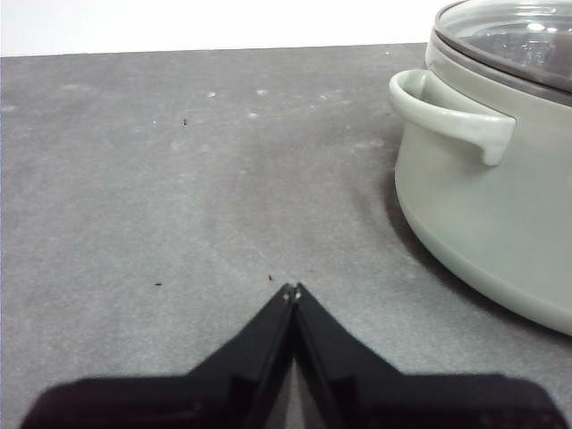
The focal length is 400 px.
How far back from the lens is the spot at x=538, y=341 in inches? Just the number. 9.1
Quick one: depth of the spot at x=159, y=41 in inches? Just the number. 26.4
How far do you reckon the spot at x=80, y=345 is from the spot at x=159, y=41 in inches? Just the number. 22.8
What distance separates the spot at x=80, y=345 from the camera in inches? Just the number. 8.9
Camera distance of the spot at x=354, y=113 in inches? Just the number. 18.9
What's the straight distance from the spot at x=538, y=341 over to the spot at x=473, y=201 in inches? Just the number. 3.6
